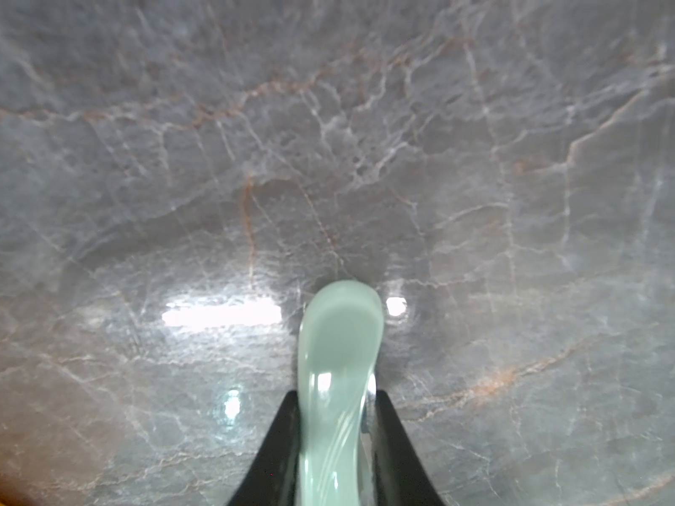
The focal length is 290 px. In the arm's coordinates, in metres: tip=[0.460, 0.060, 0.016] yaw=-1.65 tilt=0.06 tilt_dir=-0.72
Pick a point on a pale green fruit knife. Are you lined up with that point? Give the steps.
Pale green fruit knife: pixel (338, 350)
Spot straight below the gripper: (334, 408)
Error right in the image ≈ 0.001 m
Error up in the image ≈ 0.026 m
Image right, in the arm's axes = (cos(yaw), sin(yaw)) = (cos(-1.65), sin(-1.65)) = (-0.079, -0.997)
Image up, in the arm's axes = (-sin(yaw), cos(yaw)) = (0.997, -0.079)
Move = error right * image right + error up * image up = 0.001 * (-0.079, -0.997) + 0.026 * (0.997, -0.079) = (0.026, -0.003) m
New position = tip + move = (0.460, 0.060) + (0.026, -0.003) = (0.486, 0.057) m
Length of the move = sqrt(0.026^2 + (-0.003)^2) = 0.026 m
Lined up (within 0.02 m)? 0.026 >= 0.02, so no
